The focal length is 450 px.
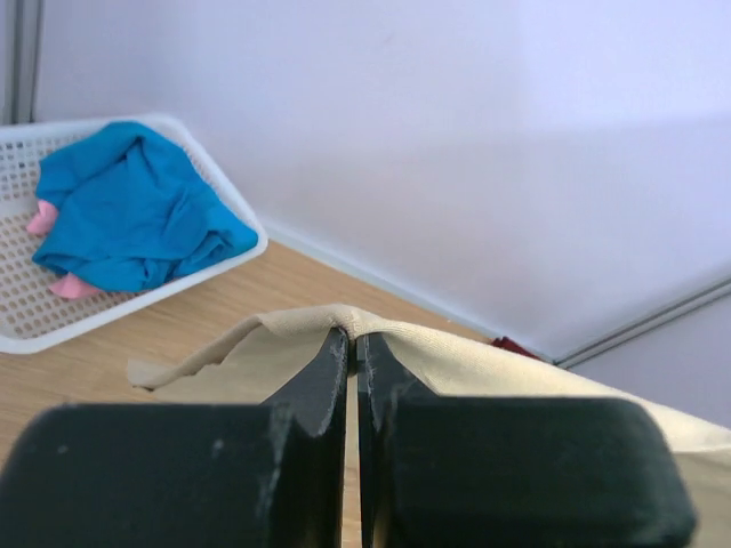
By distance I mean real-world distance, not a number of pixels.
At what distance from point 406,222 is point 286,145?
24.4cm

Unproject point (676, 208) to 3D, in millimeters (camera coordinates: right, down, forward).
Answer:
(521, -115, 745)

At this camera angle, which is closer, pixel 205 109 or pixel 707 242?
pixel 205 109

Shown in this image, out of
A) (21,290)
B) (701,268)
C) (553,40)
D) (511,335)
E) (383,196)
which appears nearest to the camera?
(21,290)

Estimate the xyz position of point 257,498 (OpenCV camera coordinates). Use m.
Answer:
(-0.007, 0.015, 0.030)

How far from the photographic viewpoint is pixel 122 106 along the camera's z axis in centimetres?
64.6

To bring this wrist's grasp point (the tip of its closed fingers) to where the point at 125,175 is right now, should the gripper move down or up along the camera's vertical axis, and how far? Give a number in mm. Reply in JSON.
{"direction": "up", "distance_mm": 144}

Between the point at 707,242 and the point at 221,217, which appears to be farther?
the point at 707,242

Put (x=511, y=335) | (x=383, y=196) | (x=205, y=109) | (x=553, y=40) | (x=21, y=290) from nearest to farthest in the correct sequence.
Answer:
(x=21, y=290) < (x=553, y=40) < (x=205, y=109) < (x=383, y=196) < (x=511, y=335)

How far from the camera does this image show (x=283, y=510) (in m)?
0.04

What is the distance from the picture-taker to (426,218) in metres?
0.79

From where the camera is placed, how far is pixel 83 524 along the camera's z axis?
1.14 inches

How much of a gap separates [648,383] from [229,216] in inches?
35.42

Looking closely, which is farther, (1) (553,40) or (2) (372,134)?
(2) (372,134)

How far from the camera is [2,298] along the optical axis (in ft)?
1.65

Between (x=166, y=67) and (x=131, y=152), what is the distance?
0.446 ft

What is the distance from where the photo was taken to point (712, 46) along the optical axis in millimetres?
555

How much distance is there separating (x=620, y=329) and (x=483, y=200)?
0.52m

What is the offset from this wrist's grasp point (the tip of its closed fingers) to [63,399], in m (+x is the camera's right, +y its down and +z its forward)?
(-0.330, 0.117, 0.338)

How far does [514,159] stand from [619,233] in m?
0.27

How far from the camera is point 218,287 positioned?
675 millimetres

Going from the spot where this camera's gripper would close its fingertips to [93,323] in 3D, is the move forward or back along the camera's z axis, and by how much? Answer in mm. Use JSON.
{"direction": "forward", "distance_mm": 295}

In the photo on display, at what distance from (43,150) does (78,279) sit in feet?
0.56

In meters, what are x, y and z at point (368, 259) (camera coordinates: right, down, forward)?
(0.003, -0.032, 0.871)

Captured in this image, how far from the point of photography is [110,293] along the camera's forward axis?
57.3 cm

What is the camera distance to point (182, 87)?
2.035ft

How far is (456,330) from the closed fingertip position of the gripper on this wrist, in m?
0.83
